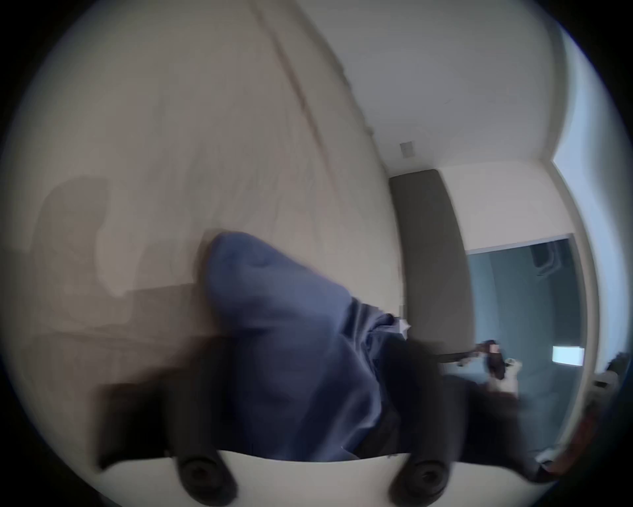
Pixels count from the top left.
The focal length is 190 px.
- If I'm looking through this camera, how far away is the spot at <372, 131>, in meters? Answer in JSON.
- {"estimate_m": 1.190}
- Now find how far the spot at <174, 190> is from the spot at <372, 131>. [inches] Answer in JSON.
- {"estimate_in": 59.2}
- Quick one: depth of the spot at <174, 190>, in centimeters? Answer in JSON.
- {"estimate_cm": 8.6}
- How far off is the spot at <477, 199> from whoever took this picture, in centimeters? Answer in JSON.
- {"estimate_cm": 113.9}
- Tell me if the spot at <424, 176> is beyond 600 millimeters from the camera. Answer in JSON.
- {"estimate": true}
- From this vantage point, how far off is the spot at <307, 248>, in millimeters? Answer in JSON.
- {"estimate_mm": 224}
